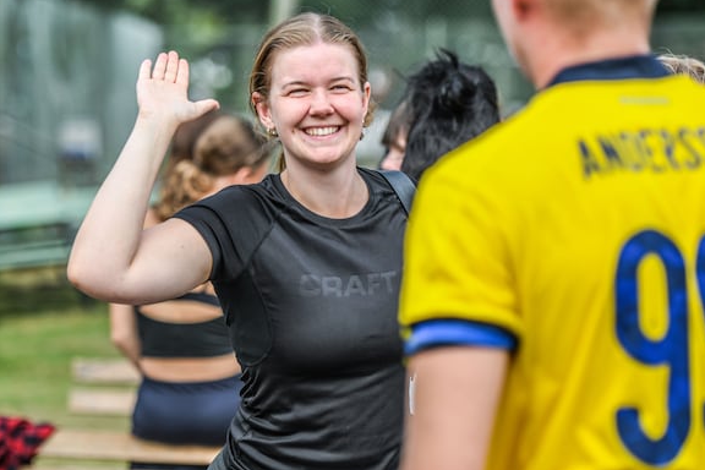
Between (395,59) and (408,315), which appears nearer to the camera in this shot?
(408,315)

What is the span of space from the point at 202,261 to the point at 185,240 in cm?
8

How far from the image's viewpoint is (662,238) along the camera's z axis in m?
3.58

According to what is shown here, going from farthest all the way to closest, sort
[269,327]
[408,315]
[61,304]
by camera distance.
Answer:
[61,304], [269,327], [408,315]

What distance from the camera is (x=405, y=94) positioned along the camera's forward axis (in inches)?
343

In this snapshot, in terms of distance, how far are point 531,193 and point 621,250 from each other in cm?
16

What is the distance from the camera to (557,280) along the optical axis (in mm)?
3485

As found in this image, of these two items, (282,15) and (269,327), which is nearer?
(269,327)

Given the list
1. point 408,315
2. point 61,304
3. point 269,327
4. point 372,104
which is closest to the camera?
point 408,315

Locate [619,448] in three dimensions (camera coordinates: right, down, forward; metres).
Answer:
(0.39, 0.31, 3.59)

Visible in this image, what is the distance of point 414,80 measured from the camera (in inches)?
343

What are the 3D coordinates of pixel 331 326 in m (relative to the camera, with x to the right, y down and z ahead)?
(-0.05, 0.21, 5.57)

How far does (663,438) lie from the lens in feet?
11.9

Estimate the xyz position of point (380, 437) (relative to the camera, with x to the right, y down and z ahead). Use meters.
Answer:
(0.06, 0.48, 5.75)

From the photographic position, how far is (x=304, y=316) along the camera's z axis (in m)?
5.56

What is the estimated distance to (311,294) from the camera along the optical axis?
560 cm

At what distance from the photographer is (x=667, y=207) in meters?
3.60

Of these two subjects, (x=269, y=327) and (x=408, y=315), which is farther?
(x=269, y=327)

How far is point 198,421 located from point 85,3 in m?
25.0

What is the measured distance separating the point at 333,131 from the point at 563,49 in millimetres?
2225

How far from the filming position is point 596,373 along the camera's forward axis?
11.8ft

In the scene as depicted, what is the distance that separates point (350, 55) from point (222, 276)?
85 centimetres

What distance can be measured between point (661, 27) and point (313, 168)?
29917 millimetres
